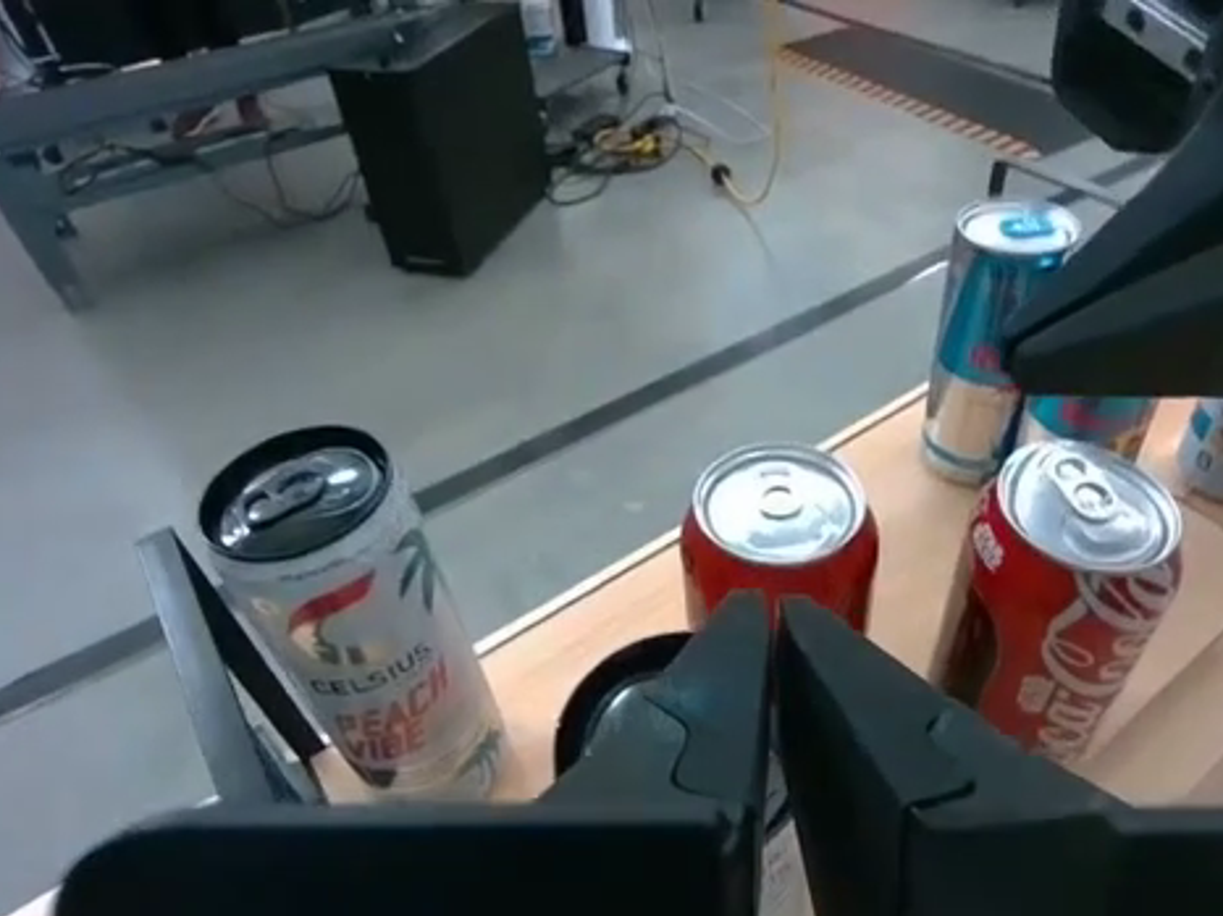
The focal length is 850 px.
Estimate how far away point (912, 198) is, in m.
2.578
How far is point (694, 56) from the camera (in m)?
3.605
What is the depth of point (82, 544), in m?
1.722
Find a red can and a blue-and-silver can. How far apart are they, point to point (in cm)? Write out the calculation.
Red can: at (775, 536), depth ≈ 25.7 cm
Blue-and-silver can: at (1003, 334), depth ≈ 15.2 cm
Gap in the image plane ≈ 5.3 cm
Depth gap = 25.7 − 15.2 = 10.5 cm
Distance = √(gap in the image plane² + depth gap²) = √(5.3² + 10.5²) = 11.8 cm
